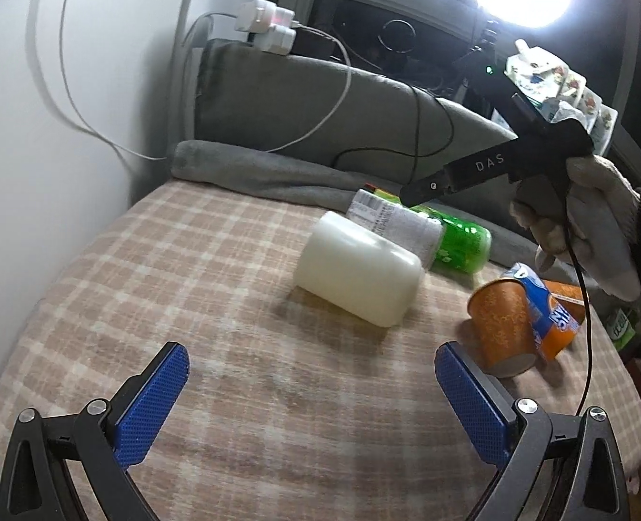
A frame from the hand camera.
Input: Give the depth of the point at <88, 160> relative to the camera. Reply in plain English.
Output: Roughly 9.4 in from the viewpoint.
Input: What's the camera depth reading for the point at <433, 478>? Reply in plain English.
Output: 5.8 in.
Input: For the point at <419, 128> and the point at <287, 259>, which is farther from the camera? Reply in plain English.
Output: It would be the point at <419, 128>.
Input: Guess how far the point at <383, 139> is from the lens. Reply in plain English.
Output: About 14.6 in from the camera.
